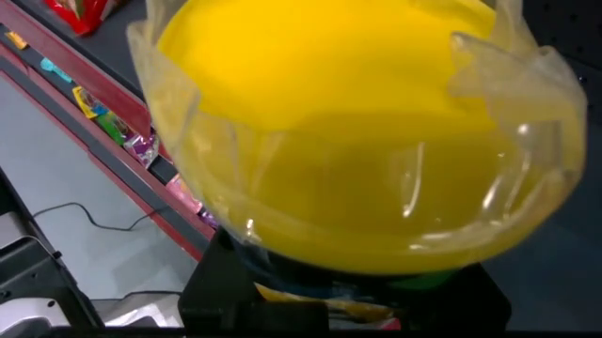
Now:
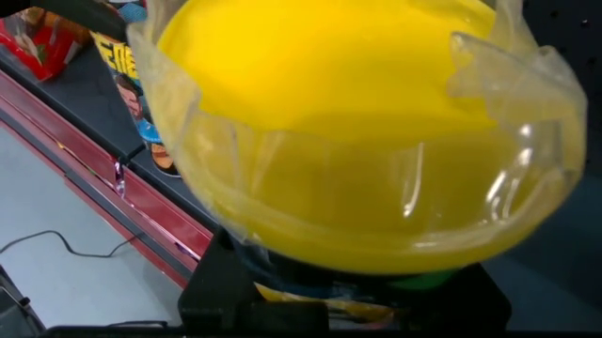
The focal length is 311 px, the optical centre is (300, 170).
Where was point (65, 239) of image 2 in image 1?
[88, 211]
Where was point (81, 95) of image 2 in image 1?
[116, 49]
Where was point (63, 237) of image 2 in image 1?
[86, 209]
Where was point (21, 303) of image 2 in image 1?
[54, 256]
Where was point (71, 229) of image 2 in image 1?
[93, 202]
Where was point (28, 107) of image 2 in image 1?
[66, 61]
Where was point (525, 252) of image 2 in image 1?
[569, 216]
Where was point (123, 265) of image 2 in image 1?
[142, 238]
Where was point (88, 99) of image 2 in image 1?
[124, 54]
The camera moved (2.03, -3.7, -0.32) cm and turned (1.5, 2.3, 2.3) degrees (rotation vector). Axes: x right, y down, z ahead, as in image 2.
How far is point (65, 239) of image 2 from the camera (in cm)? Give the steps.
Match in image 1: (88, 211)
Lens distortion: small
Without the rotation = (88, 211) rotated by (-1.5, -2.3, -2.3) degrees = (70, 230)
Disparity in y = 230 - 239 = -9 px, too small to triangulate
Estimated depth: about 118.2 cm
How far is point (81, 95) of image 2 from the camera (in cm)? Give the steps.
Match in image 1: (116, 49)
Lens distortion: small
Without the rotation = (116, 49) rotated by (-1.5, -2.3, -2.3) degrees = (96, 63)
Disparity in y = 63 - 95 = -32 px
Pixels from centre = 63 - 170 = -107 px
Depth = (focal length * move down - pixels from centre * move ahead) / disparity = (311 * (-3.7) - (-107) * (-0.32)) / (-32) = (-1150.7 - 34.24) / (-32) = -1184.94 / (-32) = 37.0 cm
